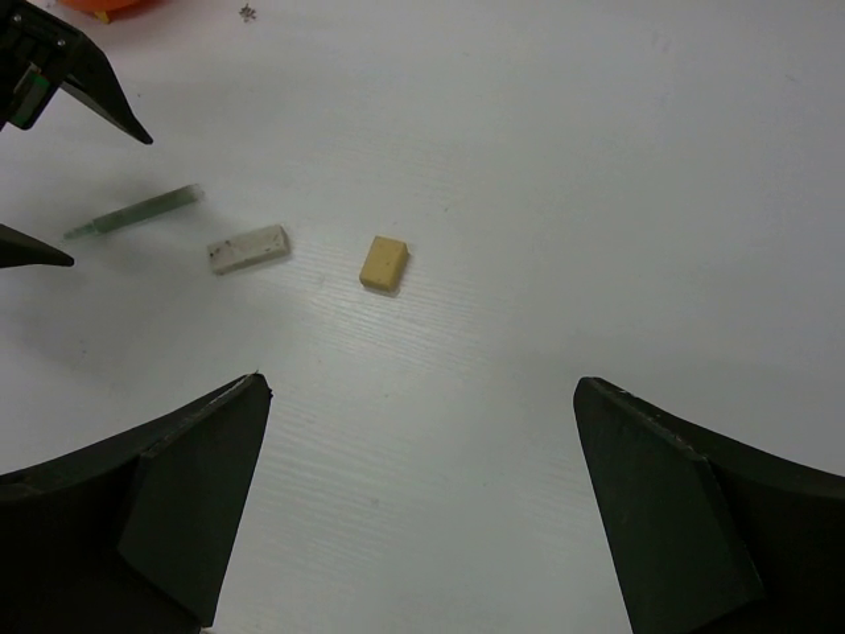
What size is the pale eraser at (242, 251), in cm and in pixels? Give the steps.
True span ≈ 5.5 cm
Edge pixels: (209, 261), (286, 238)
Span in pixels = √((286 - 209)² + (261 - 238)²) = 80 px
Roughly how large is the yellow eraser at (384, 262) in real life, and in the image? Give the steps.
True span ≈ 3.5 cm
Edge pixels: (375, 288), (394, 239)
Span in pixels = √((394 - 375)² + (288 - 239)²) = 53 px
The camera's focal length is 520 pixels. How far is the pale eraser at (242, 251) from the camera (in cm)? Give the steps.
Depth = focal length · true span / span in pixels = 520 · 5.5 / 80 = 35.8 cm
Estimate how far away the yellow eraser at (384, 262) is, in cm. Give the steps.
Depth = focal length · true span / span in pixels = 520 · 3.5 / 53 = 34.3 cm
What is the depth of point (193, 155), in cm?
39.8
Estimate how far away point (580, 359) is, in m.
0.31
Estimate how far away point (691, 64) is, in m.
0.38
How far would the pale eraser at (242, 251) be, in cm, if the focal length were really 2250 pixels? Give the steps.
Depth = focal length · true span / span in pixels = 2250 · 5.5 / 80 = 154.7 cm
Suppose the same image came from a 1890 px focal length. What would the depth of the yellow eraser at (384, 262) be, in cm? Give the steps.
Depth = focal length · true span / span in pixels = 1890 · 3.5 / 53 = 124.8 cm
